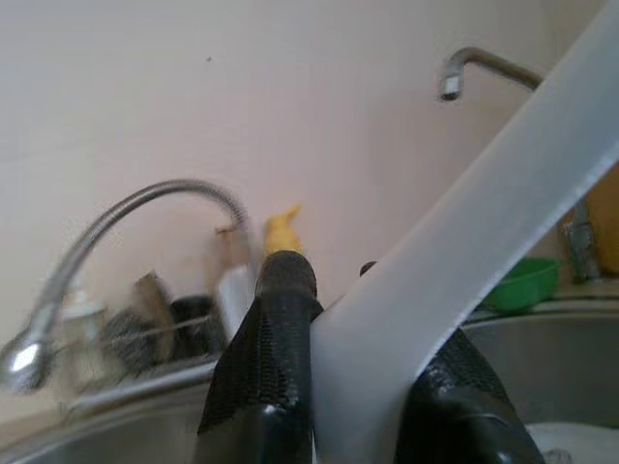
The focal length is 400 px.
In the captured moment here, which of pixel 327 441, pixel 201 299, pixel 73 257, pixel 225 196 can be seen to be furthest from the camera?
pixel 201 299

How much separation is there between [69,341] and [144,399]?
0.129 meters

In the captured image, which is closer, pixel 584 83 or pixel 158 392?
pixel 584 83

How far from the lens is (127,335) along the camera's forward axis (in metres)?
0.502

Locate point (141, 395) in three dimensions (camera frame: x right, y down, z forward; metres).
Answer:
(-0.219, 0.210, 0.501)

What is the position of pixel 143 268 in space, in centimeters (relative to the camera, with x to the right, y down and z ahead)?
(-24.2, 5.2, 56.0)

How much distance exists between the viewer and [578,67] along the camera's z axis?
8.1 centimetres

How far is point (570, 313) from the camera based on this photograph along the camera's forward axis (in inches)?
18.61

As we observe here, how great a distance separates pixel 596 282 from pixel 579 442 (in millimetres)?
204

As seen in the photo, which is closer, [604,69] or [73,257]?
[604,69]

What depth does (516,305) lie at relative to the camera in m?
0.502

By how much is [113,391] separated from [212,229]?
24.3 centimetres

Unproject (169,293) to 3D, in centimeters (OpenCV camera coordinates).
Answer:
(-20.7, 8.9, 56.7)

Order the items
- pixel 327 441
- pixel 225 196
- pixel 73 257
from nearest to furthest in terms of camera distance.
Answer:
pixel 327 441, pixel 73 257, pixel 225 196

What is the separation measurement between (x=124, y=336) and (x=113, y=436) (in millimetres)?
115

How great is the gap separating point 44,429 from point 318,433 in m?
0.574

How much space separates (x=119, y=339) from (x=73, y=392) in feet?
0.308

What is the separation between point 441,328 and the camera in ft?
0.196

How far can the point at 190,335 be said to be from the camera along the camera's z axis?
514 millimetres

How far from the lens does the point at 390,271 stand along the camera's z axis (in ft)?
0.218

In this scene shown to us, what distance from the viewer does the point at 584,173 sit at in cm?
7.6

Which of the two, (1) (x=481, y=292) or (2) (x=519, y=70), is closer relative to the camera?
(1) (x=481, y=292)

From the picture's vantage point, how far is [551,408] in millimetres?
480
